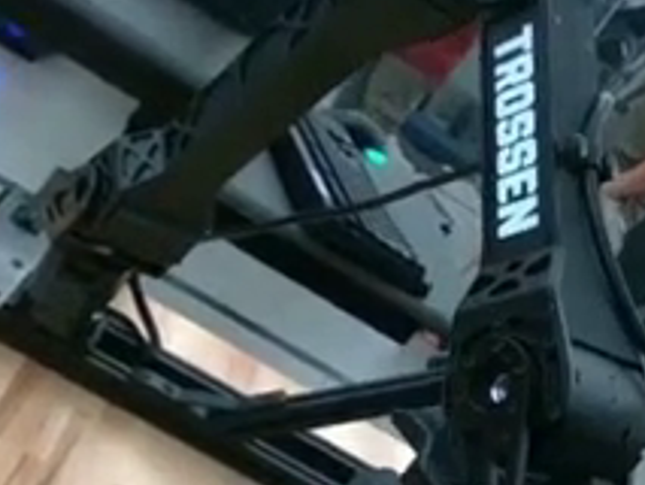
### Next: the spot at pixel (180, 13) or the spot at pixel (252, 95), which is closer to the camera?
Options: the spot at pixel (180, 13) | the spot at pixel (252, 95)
the spot at pixel (252, 95)

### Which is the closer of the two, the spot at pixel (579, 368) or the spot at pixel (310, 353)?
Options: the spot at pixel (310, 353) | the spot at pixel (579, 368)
the spot at pixel (579, 368)

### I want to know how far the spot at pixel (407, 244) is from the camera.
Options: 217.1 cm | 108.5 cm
108.5 cm

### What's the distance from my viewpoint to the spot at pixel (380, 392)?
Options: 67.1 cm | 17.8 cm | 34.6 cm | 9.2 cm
67.1 cm

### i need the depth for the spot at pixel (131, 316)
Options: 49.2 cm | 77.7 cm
77.7 cm

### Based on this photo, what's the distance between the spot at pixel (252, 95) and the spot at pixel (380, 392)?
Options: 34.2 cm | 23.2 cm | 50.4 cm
23.2 cm

